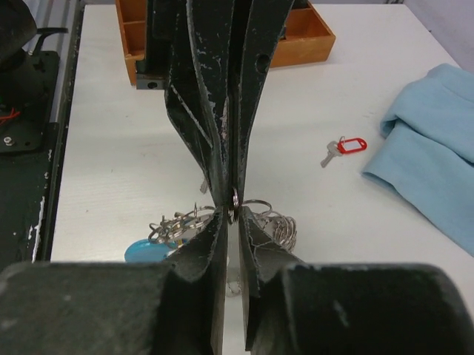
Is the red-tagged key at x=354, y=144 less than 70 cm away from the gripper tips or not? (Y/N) Y
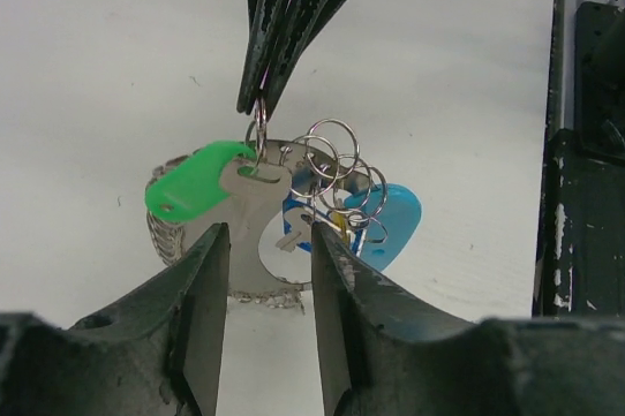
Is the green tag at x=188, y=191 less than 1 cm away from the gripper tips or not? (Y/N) N
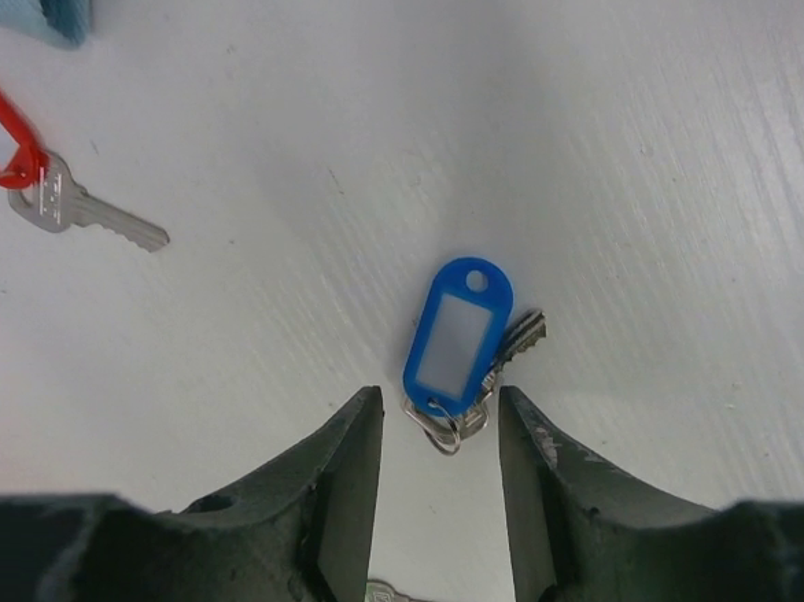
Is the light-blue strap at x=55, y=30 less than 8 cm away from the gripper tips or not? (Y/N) N
